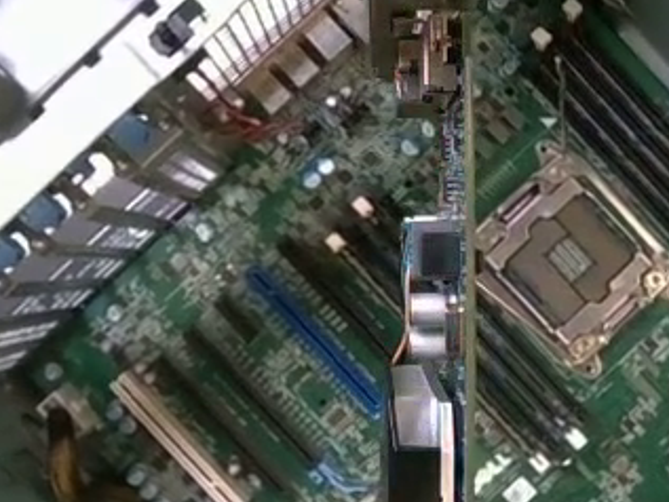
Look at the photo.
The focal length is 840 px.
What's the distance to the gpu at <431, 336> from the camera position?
Approximately 16.7 cm.
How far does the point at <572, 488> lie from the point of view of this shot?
39.8 cm or so.
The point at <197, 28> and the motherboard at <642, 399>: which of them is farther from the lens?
It would be the motherboard at <642, 399>.
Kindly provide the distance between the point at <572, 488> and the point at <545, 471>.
Estimated: 1.6 cm.
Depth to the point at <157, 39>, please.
The depth is 25.4 cm.
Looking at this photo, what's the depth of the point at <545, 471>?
39.7 cm from the camera.
